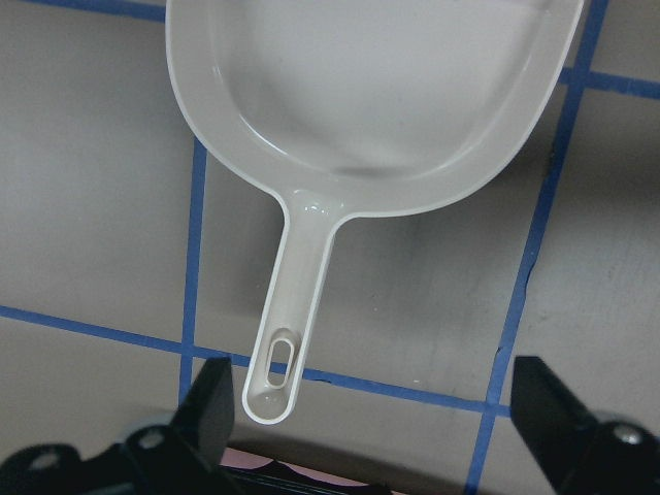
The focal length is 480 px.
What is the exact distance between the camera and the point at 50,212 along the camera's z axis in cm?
36.6

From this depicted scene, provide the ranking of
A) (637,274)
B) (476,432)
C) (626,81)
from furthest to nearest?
(476,432)
(637,274)
(626,81)

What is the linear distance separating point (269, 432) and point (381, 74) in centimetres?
28.7

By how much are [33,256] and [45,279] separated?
2.1 cm

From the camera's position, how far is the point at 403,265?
0.344 m

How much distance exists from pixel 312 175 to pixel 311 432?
0.208m

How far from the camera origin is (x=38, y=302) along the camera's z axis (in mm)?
387

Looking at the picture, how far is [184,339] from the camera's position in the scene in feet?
1.246

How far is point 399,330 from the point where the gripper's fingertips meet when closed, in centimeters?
20.2

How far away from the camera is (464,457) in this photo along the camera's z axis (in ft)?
1.237

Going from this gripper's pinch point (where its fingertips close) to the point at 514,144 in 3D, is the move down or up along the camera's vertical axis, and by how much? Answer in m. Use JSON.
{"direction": "up", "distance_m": 0.095}

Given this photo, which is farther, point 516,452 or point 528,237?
point 516,452

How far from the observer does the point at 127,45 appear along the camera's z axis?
32.7 centimetres

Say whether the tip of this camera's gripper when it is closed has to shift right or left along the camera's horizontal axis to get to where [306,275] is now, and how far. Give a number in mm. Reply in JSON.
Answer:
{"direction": "left", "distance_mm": 29}

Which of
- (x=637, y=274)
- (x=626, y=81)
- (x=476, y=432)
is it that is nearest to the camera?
(x=626, y=81)

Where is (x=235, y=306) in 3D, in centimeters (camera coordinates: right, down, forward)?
(-7.8, 4.6, 36.7)

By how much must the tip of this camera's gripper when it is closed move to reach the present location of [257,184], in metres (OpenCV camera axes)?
(-0.057, -0.074, 0.111)

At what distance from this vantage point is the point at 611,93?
30.0cm

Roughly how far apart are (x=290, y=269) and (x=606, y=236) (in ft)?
0.702

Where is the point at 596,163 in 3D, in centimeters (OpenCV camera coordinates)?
(16.7, -5.4, 31.1)

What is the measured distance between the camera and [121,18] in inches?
12.73

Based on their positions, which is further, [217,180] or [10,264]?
[10,264]

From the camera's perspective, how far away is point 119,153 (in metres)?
0.347

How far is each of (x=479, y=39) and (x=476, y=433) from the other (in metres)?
0.282

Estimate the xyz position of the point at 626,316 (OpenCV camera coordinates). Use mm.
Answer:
(200, 48, 334)

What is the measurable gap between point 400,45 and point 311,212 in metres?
0.123

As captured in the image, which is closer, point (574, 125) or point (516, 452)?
point (574, 125)
